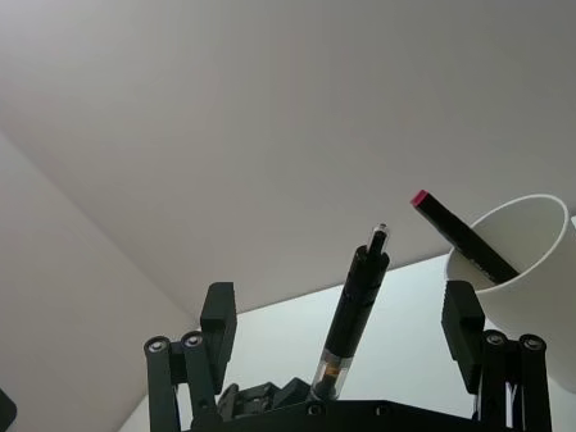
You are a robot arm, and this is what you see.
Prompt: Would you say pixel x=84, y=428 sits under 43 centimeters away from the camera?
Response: No.

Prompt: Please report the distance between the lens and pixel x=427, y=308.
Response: 53.5 centimeters.

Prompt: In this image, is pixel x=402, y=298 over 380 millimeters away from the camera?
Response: Yes.

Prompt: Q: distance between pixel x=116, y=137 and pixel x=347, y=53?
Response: 43.2 centimeters.

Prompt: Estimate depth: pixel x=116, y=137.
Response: 77.0 centimeters.

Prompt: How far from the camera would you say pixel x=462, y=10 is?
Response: 40.1 centimeters.

